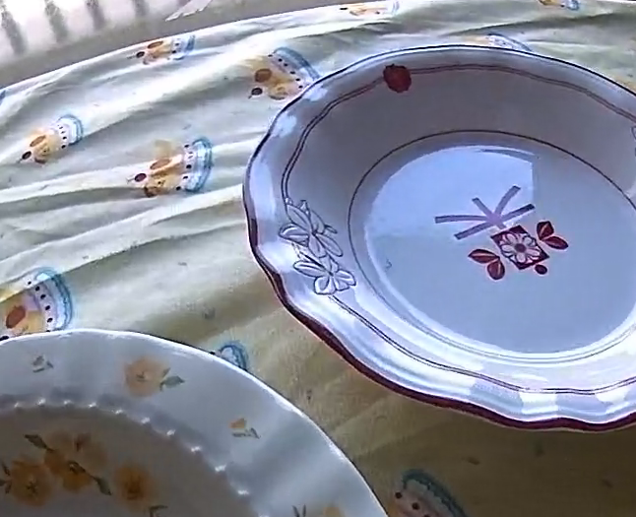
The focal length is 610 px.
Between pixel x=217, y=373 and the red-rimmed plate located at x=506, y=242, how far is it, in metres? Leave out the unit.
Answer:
0.115
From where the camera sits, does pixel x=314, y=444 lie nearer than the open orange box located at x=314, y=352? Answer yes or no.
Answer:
Not found
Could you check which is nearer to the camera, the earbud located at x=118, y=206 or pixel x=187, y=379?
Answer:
Not found
